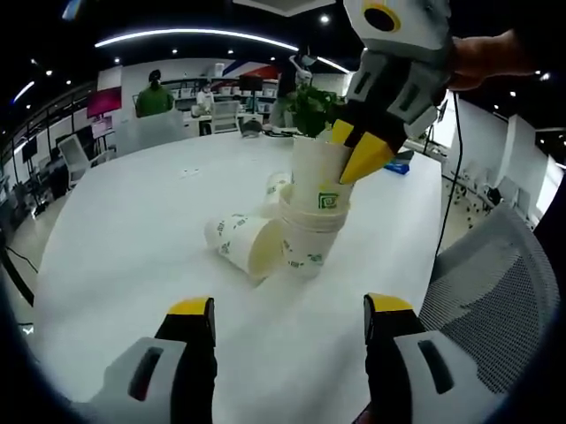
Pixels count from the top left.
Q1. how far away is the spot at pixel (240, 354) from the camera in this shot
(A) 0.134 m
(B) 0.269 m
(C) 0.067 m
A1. (A) 0.134 m

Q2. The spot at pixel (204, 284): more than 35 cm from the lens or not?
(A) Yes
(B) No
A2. (B) No

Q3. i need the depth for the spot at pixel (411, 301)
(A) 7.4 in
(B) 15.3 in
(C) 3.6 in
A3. (A) 7.4 in

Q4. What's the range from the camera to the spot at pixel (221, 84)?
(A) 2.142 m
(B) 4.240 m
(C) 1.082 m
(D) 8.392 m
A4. (B) 4.240 m

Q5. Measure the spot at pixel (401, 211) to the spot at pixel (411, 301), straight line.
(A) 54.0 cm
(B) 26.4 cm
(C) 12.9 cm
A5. (B) 26.4 cm

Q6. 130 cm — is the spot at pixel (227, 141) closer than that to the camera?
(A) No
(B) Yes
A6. (B) Yes

